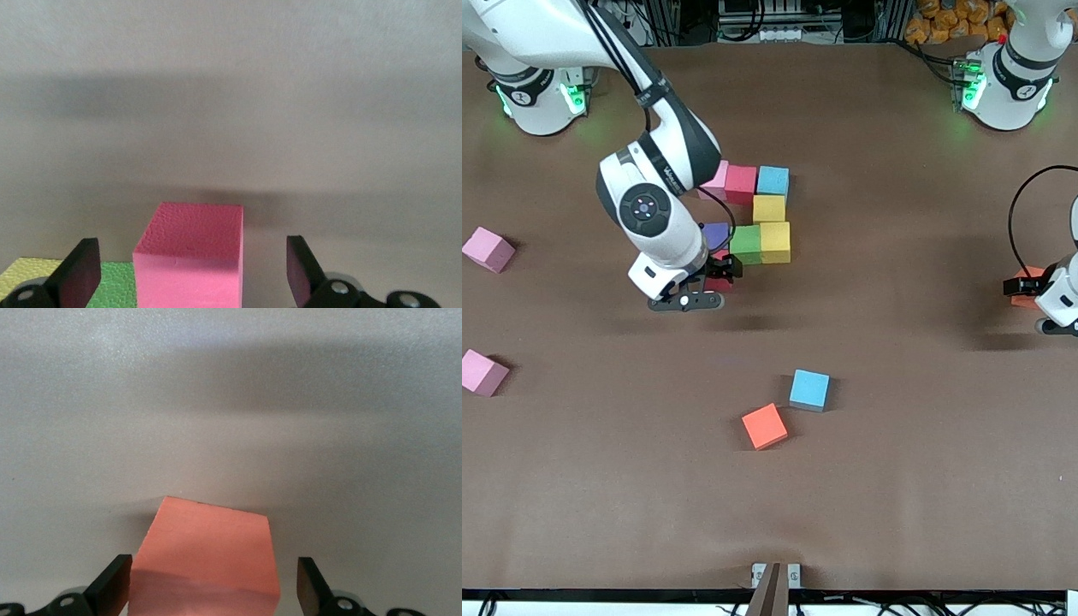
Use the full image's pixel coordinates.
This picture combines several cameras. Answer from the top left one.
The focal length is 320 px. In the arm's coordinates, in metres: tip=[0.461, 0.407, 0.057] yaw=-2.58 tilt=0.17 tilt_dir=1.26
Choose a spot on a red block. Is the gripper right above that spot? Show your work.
Red block: at (193, 242)
Going straight down, the gripper lands at: (210, 189)
Error right in the picture: about -0.003 m
Error up in the picture: about -0.011 m
Picture right, in the arm's axes = (cos(yaw), sin(yaw)) = (cos(-2.58), sin(-2.58)) = (-0.846, -0.533)
Picture up, in the arm's axes = (-sin(yaw), cos(yaw)) = (0.533, -0.846)
Move = error right * picture right + error up * picture up = -0.003 * (-0.846, -0.533) + (-0.011) * (0.533, -0.846) = (-0.003, 0.011) m
Target = tip + move = (0.461, 0.407) + (-0.003, 0.011) = (0.458, 0.418) m
Length of the move = sqrt((-0.003)^2 + 0.011^2) = 0.011 m
Lined up (within 0.02 m)? 0.011 < 0.02, so yes
